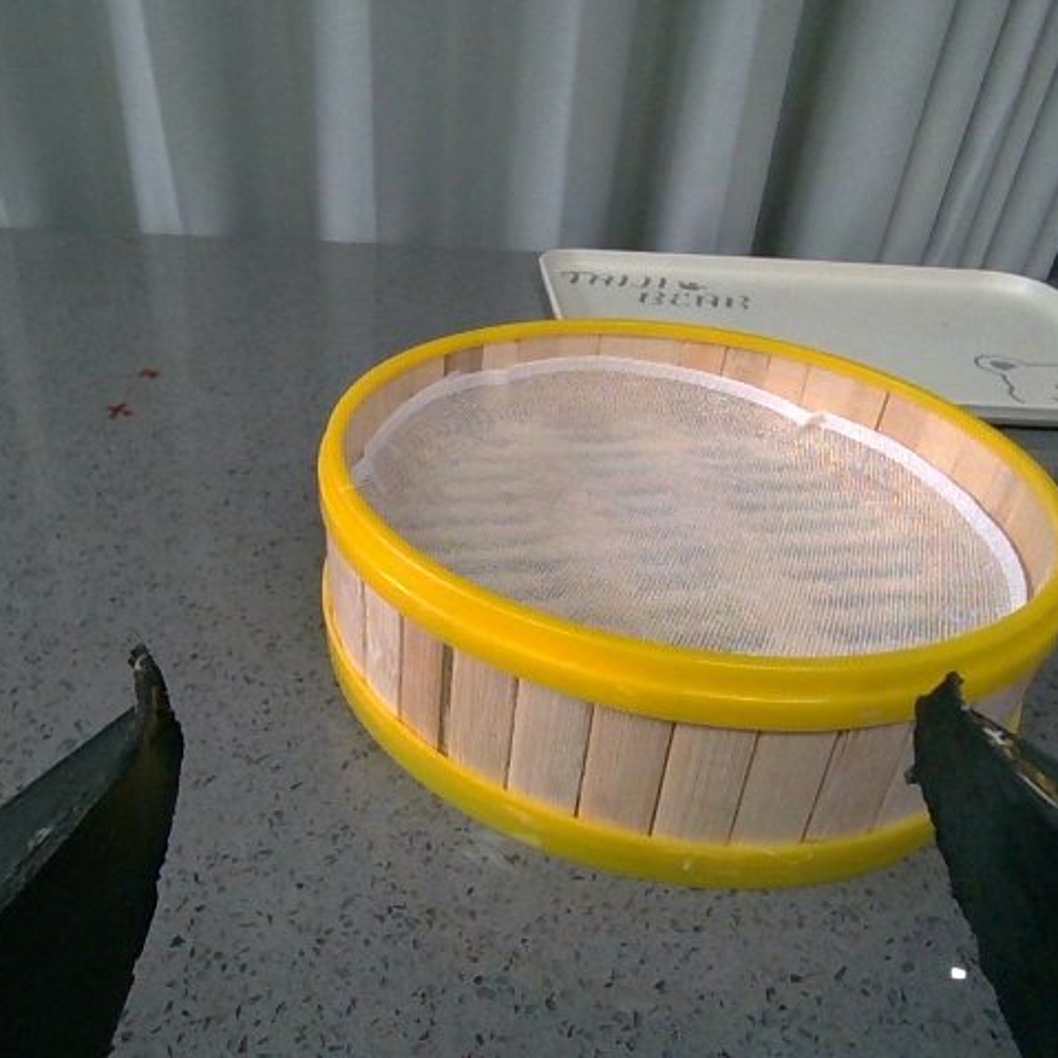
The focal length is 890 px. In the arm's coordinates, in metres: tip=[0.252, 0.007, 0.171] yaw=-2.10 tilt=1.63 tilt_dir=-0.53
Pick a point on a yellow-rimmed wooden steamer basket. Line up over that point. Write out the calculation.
Yellow-rimmed wooden steamer basket: at (646, 758)
Spot straight below the gripper: below the picture
Offset right in the picture ≈ 0.033 m
Offset up in the picture ≈ 0.069 m
Picture right, in the arm's axes = (cos(yaw), sin(yaw)) = (cos(-2.10), sin(-2.10)) = (-0.505, -0.863)
Picture up, in the arm's axes = (-sin(yaw), cos(yaw)) = (0.863, -0.505)
Move = offset right × picture right + offset up × picture up = 0.033 × (-0.505, -0.863) + 0.069 × (0.863, -0.505) = (0.043, -0.063) m
New position = tip + move = (0.252, 0.007) + (0.043, -0.063) = (0.295, -0.056) m
Distance to move = √(0.043² + (-0.063)²) = 0.076 m
Lined up before moving (within 0.02 m)? 0.076 ≥ 0.02, so no
